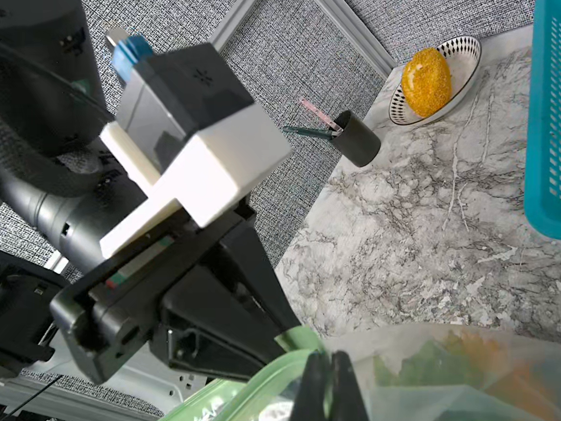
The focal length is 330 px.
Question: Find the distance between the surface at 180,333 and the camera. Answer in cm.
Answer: 15.2 cm, roughly.

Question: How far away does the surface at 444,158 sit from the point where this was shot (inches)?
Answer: Around 20.8 in.

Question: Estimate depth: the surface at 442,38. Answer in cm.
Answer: Its depth is about 68.1 cm.

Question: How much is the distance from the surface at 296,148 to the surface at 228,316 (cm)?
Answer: My estimate is 74.2 cm.

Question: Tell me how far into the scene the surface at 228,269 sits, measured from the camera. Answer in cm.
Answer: Depth: 17.3 cm.

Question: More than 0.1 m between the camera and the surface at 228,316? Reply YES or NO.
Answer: YES.

